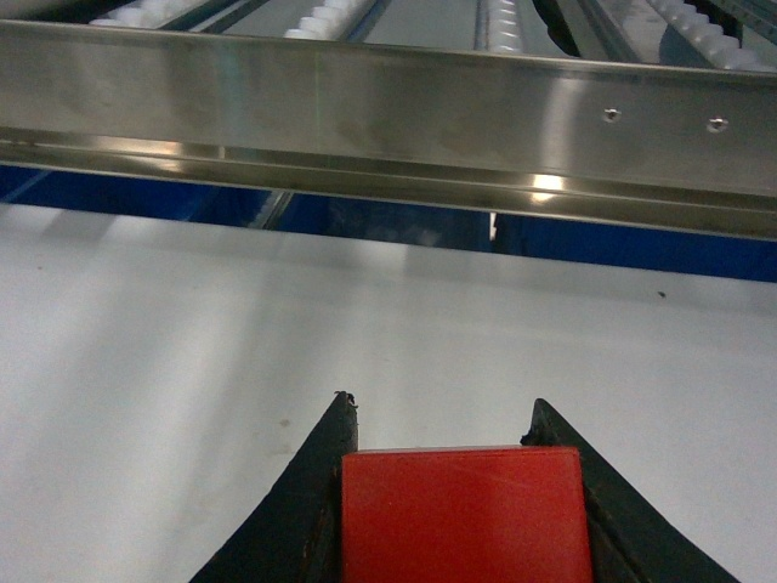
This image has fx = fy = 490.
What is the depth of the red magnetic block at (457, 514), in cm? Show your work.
Real span ≈ 3.4 cm
Opposite edges: (342, 514), (584, 514)
Span in the image = 584 - 342 = 242 px
Distance from the camera = focal length × real span / span in the image = 490 × 3.4 / 242 = 6.9 cm
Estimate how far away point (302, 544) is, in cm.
6.1
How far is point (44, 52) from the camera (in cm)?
28.7
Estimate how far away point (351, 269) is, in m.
0.41
